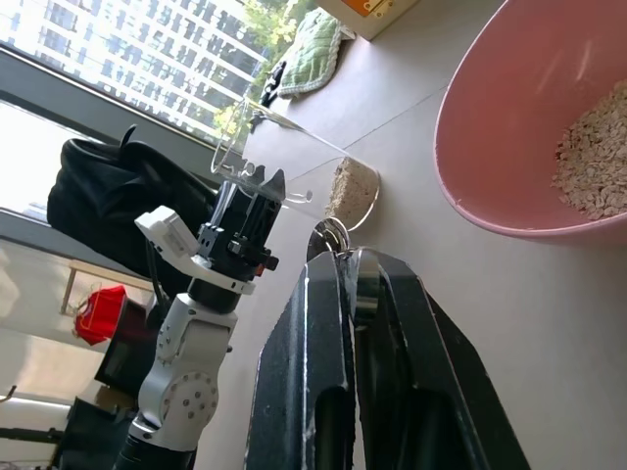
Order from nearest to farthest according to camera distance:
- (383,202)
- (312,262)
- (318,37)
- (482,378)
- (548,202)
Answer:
(482,378) < (312,262) < (548,202) < (383,202) < (318,37)

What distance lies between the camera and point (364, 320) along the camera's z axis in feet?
0.231

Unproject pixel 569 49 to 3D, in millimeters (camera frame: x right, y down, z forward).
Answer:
(113, -82, 167)

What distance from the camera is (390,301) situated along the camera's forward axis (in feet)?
0.230

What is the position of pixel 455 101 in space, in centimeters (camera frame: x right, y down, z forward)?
(6.7, -6.3, 17.7)

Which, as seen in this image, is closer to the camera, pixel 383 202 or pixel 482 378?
pixel 482 378

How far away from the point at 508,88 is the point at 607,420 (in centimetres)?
13.9

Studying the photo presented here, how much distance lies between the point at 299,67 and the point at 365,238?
15.08 inches

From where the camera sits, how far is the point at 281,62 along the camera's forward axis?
0.743 m

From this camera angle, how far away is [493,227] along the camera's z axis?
0.448 ft

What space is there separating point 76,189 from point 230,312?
26.65 inches

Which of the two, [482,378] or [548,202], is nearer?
[482,378]

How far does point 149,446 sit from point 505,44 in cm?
35.2

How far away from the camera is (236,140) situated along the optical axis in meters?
0.275

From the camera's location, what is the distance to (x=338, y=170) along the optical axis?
0.299 m

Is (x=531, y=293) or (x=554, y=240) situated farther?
(x=531, y=293)

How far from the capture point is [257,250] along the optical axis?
31.9 centimetres

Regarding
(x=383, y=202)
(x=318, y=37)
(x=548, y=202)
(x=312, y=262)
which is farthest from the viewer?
(x=318, y=37)

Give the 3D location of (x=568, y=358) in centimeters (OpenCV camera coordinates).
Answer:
(10.0, 4.6, 14.8)

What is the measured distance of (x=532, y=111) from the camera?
0.176 meters

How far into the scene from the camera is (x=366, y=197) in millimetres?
308

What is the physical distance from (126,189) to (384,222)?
2.290 ft
